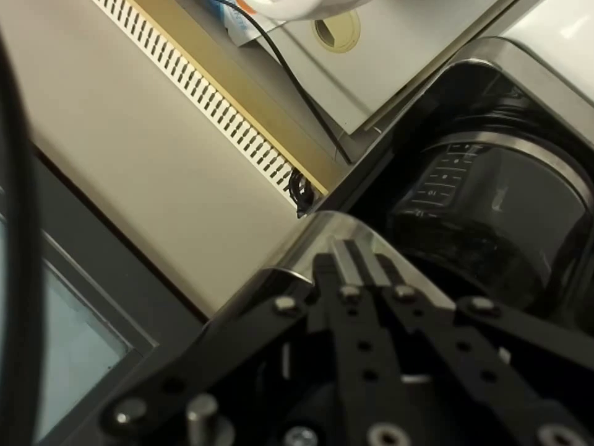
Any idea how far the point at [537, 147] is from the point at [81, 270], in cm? 43.6 centimetres.
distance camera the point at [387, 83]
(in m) 0.602 metres.
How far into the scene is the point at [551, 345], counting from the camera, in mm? 109 millimetres.
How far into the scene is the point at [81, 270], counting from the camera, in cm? 47.8 centimetres.
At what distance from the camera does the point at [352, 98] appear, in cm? 64.2 centimetres.
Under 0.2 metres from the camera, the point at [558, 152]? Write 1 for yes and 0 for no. 0
